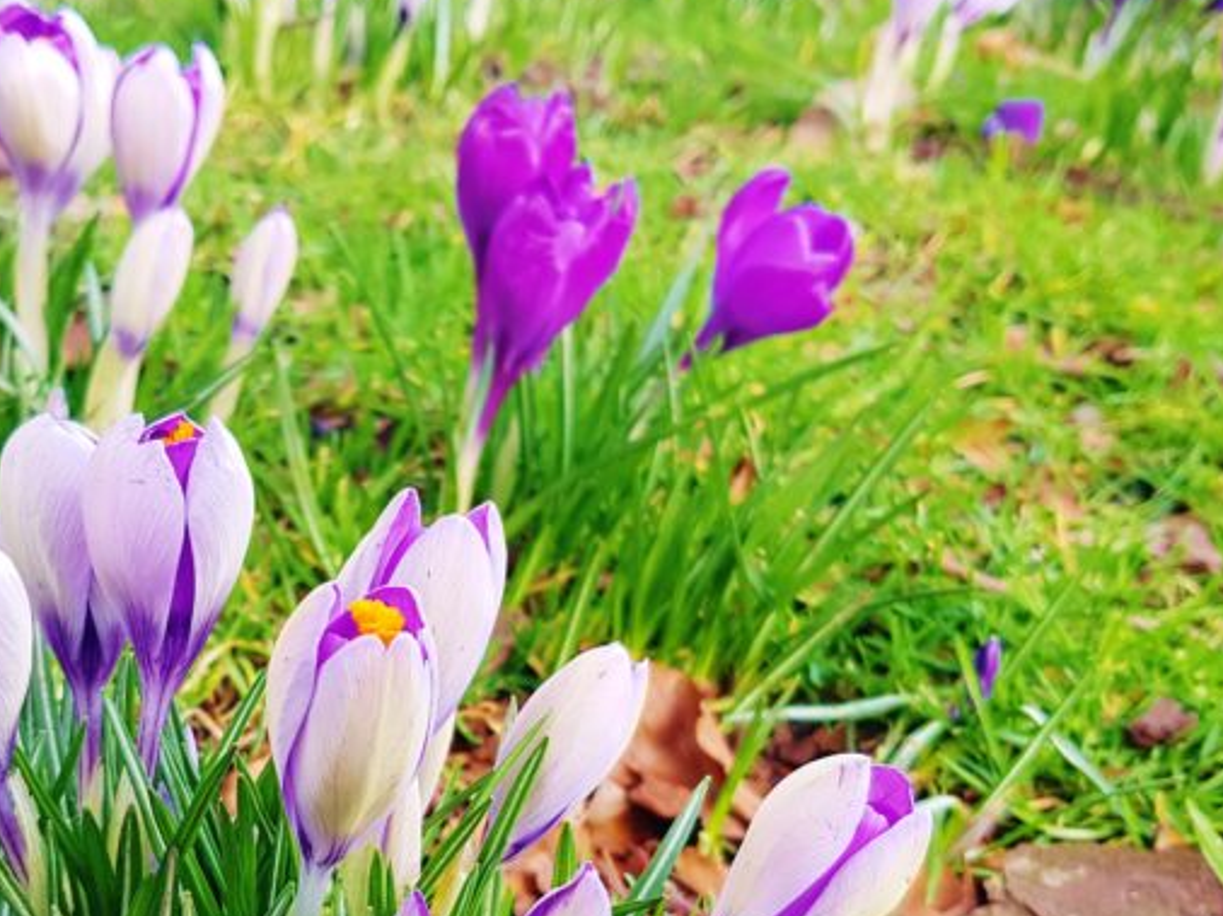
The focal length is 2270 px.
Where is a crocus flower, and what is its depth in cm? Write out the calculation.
Location: (165, 547)
Edges: (155, 769), (172, 416)
Span in pixels = sqrt((172 - 155)^2 + (769 - 416)^2) = 353 px
Actual span: about 4.6 cm
Distance from the camera = focal length * actual span / span in pixels = 2270 * 4.6 / 353 = 29.6 cm
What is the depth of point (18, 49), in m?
0.435
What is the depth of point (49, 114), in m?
0.442
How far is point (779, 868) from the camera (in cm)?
29.6
